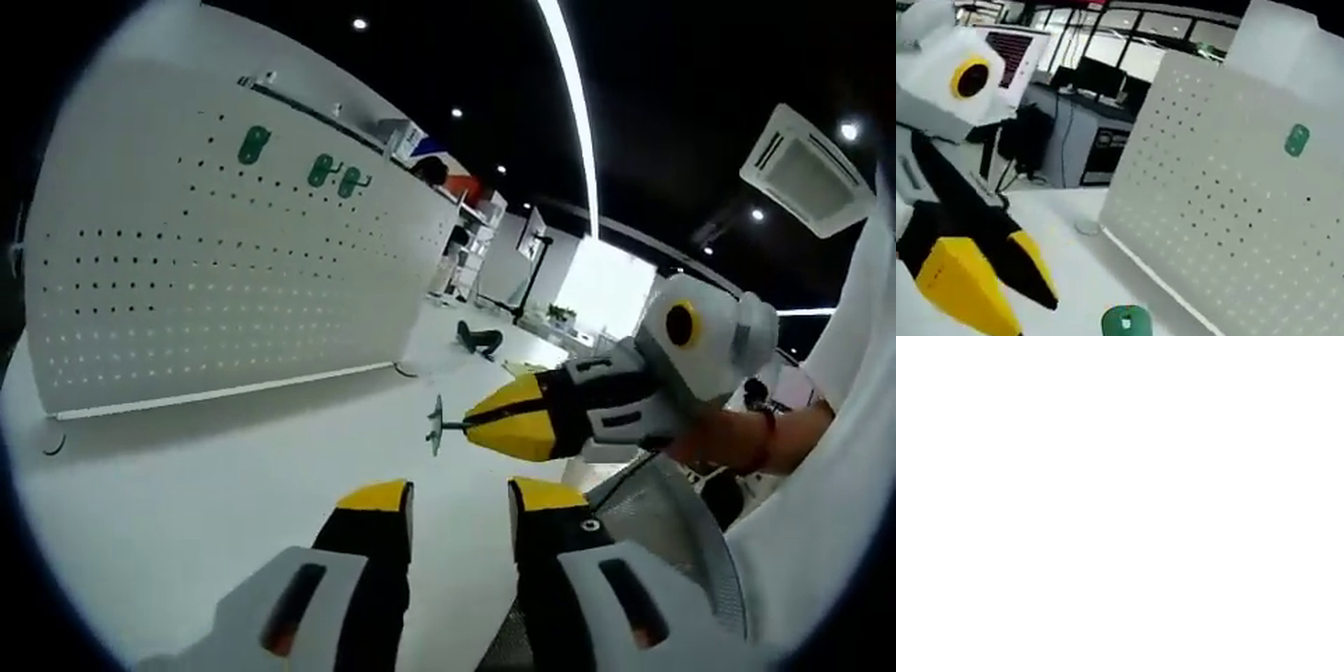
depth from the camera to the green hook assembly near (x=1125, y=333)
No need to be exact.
Approximately 12 cm.
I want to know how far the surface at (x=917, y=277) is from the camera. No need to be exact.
Approximately 8 cm.
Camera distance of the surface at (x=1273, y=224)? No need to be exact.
Approximately 34 cm.
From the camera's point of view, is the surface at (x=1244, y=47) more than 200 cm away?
Yes.
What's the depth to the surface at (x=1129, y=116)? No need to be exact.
Approximately 265 cm.
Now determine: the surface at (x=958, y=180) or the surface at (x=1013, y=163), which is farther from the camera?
The surface at (x=1013, y=163).
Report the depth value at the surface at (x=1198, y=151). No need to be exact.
Approximately 43 cm.
